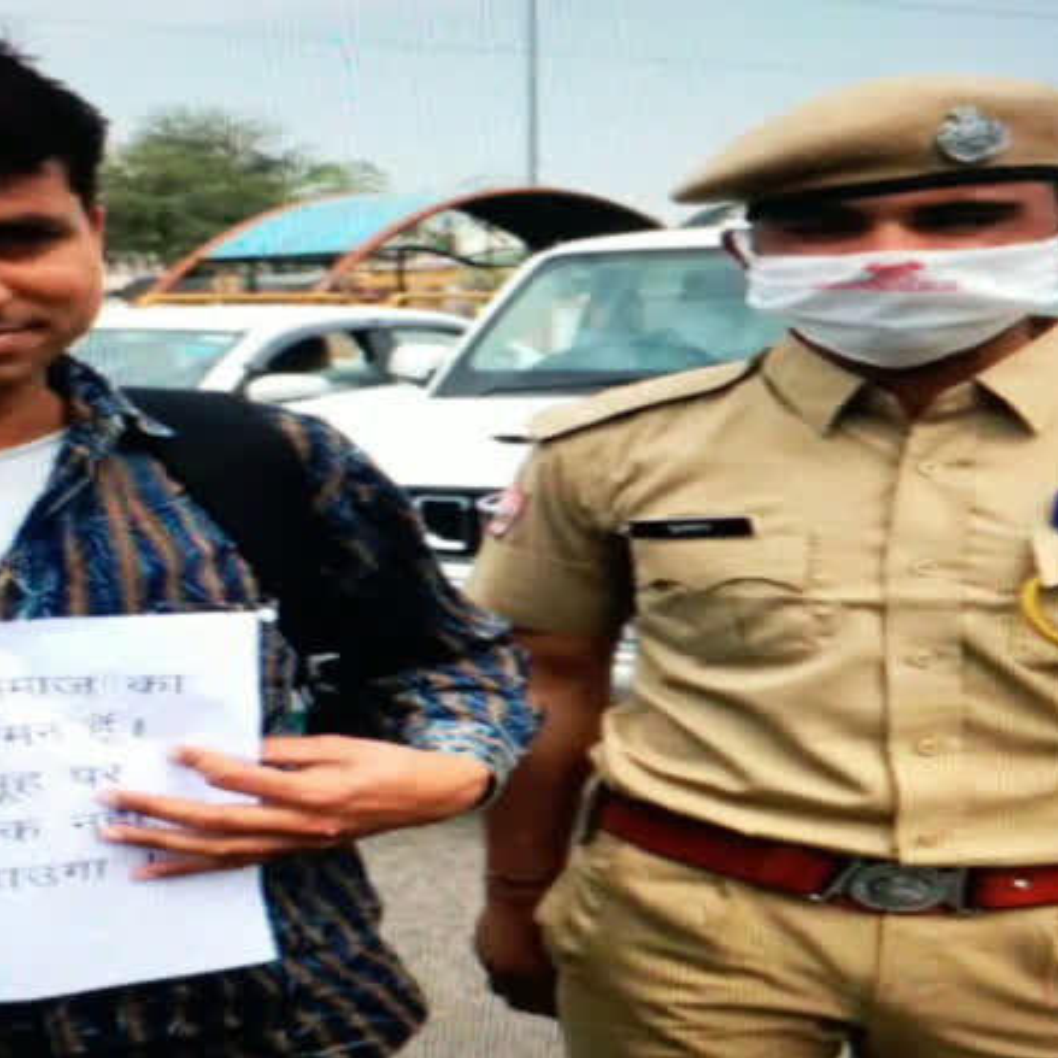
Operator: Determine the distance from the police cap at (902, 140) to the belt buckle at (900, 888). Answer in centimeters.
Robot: Around 44.2 centimeters.
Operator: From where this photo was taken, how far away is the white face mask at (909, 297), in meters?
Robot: Around 1.229 meters.
